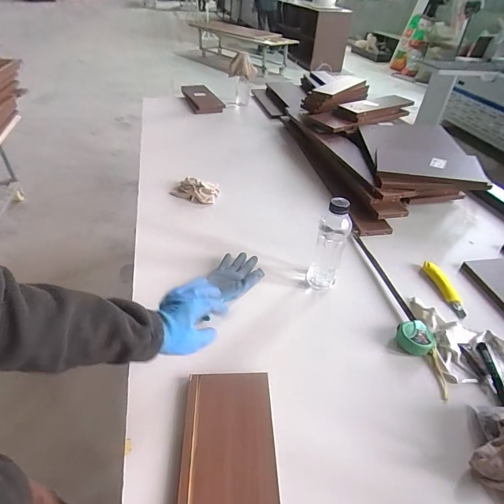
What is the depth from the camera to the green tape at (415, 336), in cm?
67.7
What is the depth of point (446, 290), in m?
0.795
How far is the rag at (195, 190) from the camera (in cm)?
107.6
